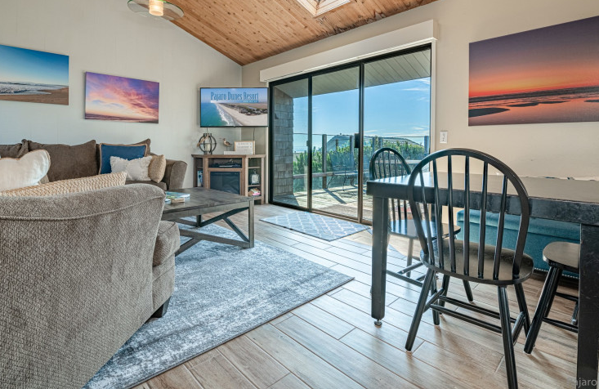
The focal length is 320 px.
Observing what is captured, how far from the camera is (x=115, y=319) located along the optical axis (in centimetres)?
122

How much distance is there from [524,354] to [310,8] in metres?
3.99

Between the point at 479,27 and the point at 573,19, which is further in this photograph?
the point at 479,27

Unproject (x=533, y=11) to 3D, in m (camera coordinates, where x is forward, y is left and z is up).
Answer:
(2.71, -1.96, 1.54)

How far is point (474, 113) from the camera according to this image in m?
3.05

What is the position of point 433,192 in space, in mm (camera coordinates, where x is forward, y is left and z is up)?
(1412, -584, 10)

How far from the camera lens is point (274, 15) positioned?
4208 mm

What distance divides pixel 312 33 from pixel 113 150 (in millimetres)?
3027

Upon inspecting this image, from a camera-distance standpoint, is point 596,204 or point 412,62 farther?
point 412,62

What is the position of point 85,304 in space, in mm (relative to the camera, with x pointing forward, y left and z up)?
(1031, 688, -352)

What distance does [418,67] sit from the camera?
3.58m

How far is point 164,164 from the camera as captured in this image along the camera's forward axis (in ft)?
13.0

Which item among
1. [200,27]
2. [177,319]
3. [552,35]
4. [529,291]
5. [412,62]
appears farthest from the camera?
[200,27]

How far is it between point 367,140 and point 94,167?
341 centimetres

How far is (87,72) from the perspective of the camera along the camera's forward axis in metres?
4.22

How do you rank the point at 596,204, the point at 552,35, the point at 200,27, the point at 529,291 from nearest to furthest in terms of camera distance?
the point at 596,204 → the point at 529,291 → the point at 552,35 → the point at 200,27

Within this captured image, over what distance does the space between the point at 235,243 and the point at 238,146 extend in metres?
2.79

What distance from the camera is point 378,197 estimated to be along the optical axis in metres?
1.66

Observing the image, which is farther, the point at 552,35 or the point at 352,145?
the point at 352,145

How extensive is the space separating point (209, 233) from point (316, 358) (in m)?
2.29

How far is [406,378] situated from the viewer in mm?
1319

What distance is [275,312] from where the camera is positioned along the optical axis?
1825mm

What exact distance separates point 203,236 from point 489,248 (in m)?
2.01
